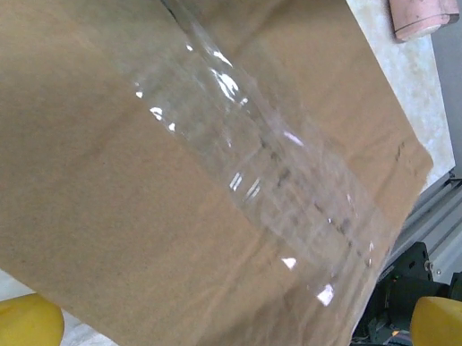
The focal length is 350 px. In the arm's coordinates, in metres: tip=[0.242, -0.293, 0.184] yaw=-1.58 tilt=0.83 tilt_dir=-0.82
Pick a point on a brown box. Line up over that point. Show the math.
Brown box: at (159, 146)
Where the gripper would land: (232, 311)
Error right in the image ≈ -0.021 m
Error up in the image ≈ 0.043 m
Image right, in the arm's axes = (cos(yaw), sin(yaw)) = (cos(-1.58), sin(-1.58)) = (-0.009, -1.000)
Image up, in the arm's axes = (-sin(yaw), cos(yaw)) = (1.000, -0.009)
Move = error right * image right + error up * image up = -0.021 * (-0.009, -1.000) + 0.043 * (1.000, -0.009) = (0.043, 0.021) m
Target = tip + move = (0.242, -0.293) + (0.043, 0.021) = (0.285, -0.272) m
Distance to move = sqrt(0.043^2 + 0.021^2) = 0.048 m
Lined up before moving (within 0.02 m)? 0.048 >= 0.02, so no
